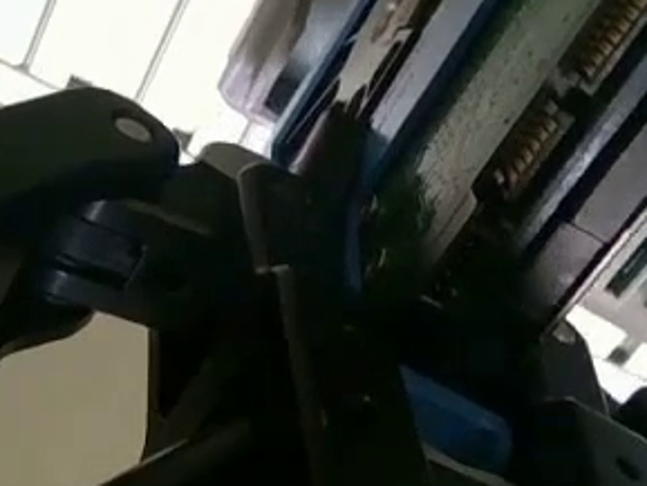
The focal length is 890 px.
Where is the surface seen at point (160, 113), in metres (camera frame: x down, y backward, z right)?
(-0.048, -0.328, -0.060)

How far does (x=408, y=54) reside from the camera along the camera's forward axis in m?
0.150

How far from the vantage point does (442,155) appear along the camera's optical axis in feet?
0.411

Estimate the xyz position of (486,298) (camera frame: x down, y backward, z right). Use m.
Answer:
(0.007, -0.117, 0.022)

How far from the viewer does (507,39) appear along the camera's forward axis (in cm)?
12.2

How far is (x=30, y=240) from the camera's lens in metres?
0.098

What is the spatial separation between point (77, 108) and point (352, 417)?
0.055m

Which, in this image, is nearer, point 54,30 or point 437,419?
point 437,419

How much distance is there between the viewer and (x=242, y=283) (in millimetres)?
107

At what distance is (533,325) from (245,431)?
46 millimetres

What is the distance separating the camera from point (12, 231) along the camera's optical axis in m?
0.093

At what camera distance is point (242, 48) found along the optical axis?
0.309 metres

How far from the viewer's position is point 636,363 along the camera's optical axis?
0.365 metres

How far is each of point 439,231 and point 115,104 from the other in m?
0.046

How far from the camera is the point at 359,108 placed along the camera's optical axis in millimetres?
156

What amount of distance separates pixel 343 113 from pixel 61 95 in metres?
0.059

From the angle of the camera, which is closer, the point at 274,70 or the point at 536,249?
the point at 536,249

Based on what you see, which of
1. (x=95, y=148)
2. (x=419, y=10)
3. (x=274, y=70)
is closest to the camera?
(x=95, y=148)

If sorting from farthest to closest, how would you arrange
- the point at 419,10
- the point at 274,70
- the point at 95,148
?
1. the point at 274,70
2. the point at 419,10
3. the point at 95,148

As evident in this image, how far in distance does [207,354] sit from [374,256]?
3.2cm

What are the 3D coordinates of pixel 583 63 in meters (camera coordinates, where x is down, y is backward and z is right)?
(-0.022, -0.108, 0.032)

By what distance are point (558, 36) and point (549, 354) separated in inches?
1.67

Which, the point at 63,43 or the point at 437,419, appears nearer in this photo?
the point at 437,419
